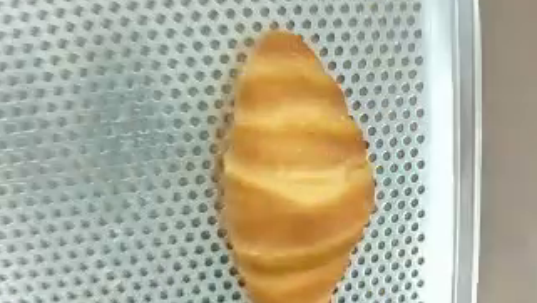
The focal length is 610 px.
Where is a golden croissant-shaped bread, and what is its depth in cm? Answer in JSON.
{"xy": [296, 173], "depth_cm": 24.8}
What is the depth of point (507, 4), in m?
0.316
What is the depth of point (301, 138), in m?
0.251
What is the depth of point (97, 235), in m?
0.277
